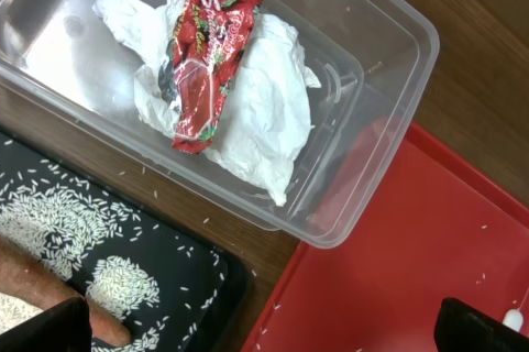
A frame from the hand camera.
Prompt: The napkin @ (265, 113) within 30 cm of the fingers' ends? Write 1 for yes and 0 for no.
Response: 1

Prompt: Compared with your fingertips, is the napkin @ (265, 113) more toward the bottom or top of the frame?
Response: top

